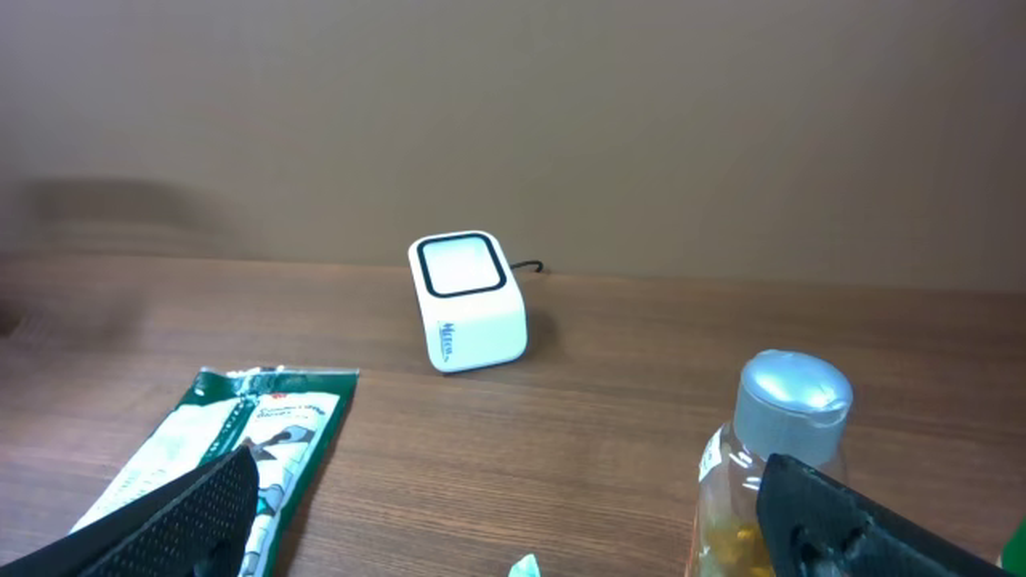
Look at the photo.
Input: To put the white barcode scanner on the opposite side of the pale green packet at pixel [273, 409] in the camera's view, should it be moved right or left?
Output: Left.
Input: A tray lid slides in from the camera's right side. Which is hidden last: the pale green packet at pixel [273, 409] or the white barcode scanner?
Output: The pale green packet.
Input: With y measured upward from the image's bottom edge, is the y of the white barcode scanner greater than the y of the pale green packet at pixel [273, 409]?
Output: Yes.
